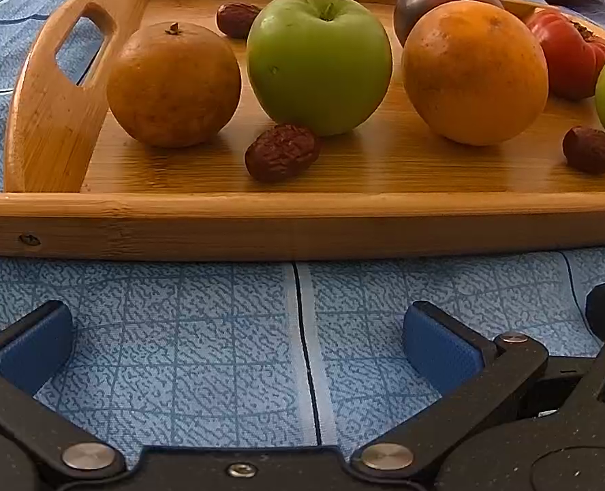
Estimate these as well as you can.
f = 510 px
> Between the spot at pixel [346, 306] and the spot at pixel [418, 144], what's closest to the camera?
The spot at pixel [346, 306]
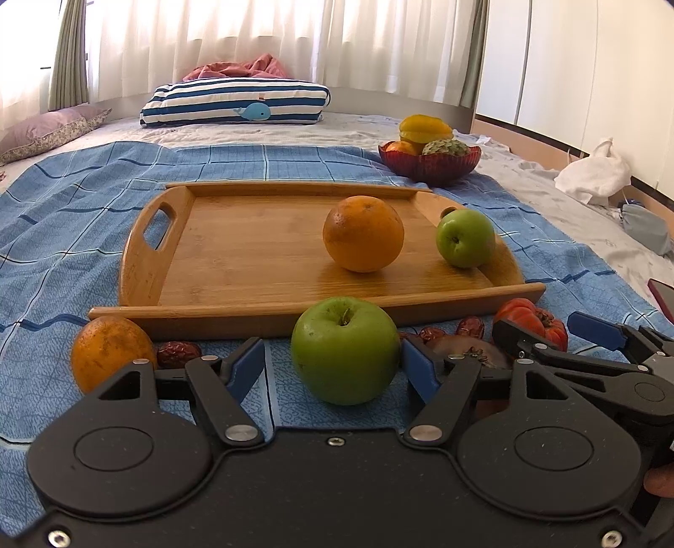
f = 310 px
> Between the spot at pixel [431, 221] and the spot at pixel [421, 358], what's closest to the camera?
The spot at pixel [421, 358]
